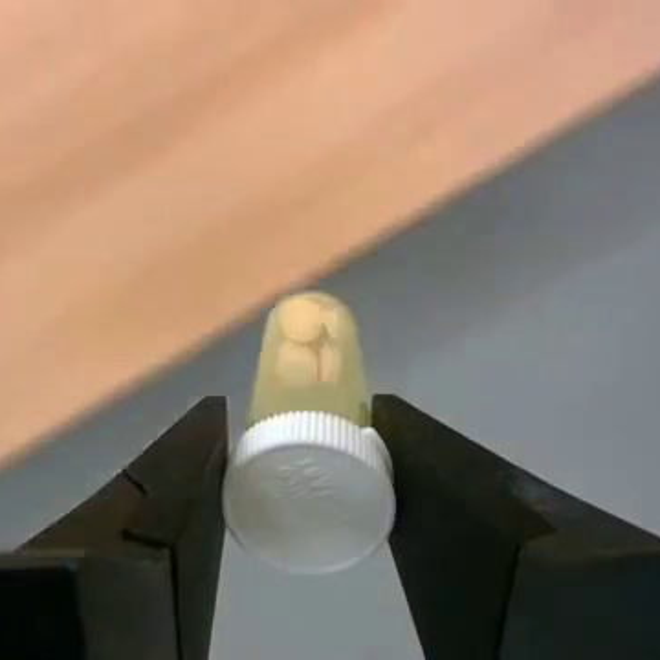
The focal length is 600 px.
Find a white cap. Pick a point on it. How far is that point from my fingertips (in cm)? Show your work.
Where the fingertips would meet: at (314, 427), depth ≈ 10.9 cm
White cap: at (307, 479), depth ≈ 8.2 cm
Ahead = object depth - fingertip depth = 8.2 - 10.9 = -2.7 cm
Right of the fingertips ≈ -0.4 cm
Down from the fingertips ≈ 0.3 cm
Straight-line distance = √(ahead² + right² + down²) = √((-2.7)² + (-0.4)² + 0.3²) = 2.7 cm
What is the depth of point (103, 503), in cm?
6.7
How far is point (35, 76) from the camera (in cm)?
16.3
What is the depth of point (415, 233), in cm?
21.4
